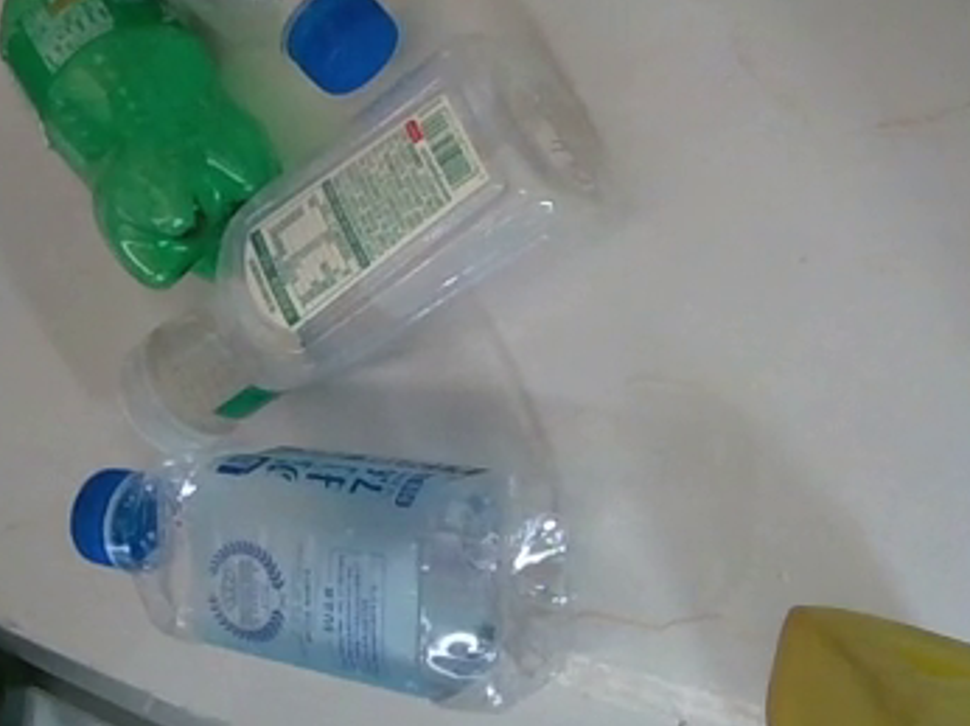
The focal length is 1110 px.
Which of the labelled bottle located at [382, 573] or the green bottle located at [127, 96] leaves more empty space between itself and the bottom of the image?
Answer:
the green bottle
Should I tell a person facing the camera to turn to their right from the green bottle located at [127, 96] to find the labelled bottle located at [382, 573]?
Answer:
no
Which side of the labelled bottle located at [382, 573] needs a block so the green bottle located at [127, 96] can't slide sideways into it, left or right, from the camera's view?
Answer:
left
